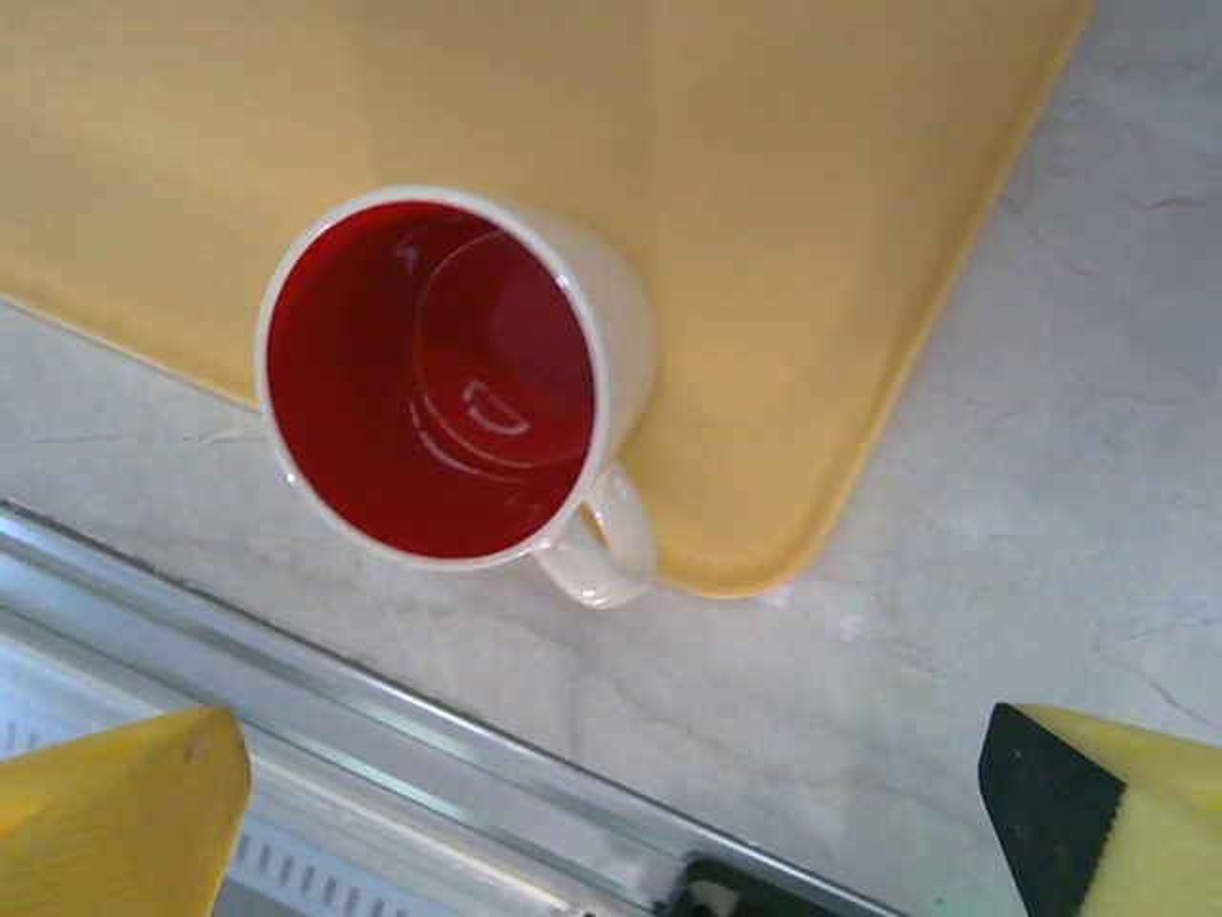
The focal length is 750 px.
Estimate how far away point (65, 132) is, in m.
0.254
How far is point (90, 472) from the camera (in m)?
0.293
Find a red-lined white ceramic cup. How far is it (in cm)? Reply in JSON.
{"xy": [455, 348], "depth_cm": 23.9}
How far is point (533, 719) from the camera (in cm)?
28.0
